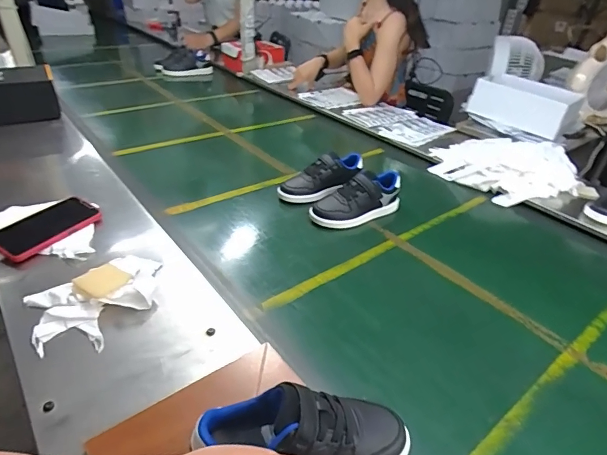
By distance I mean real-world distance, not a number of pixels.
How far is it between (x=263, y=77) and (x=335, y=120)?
579mm

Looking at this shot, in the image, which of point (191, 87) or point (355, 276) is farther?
point (191, 87)

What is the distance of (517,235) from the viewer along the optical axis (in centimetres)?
104.2

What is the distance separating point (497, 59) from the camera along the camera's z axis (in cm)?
149.2

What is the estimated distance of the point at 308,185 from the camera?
36.65 inches

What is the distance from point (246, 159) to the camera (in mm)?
1225

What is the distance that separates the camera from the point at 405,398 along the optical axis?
526mm

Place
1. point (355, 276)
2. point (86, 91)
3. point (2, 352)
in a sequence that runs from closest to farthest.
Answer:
point (355, 276), point (2, 352), point (86, 91)

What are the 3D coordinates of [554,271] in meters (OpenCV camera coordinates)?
(0.656, 0.115, 1.040)

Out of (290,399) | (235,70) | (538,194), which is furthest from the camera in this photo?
(235,70)

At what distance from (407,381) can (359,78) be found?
48.36 inches

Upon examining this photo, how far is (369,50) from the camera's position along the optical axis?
144.5 centimetres

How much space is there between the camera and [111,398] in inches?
18.60

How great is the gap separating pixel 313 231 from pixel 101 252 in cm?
41.3

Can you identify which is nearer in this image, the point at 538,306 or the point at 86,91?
the point at 538,306

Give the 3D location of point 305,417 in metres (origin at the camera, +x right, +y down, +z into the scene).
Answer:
(0.002, 0.173, 0.362)

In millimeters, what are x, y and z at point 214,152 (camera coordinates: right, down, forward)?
(-268, -227, 1206)

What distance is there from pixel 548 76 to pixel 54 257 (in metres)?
1.894

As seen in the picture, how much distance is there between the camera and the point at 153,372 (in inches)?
19.88

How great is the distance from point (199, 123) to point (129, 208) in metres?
0.695

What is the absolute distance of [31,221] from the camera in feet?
2.350

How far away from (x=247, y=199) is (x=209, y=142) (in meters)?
0.356

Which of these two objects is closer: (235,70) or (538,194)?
(538,194)
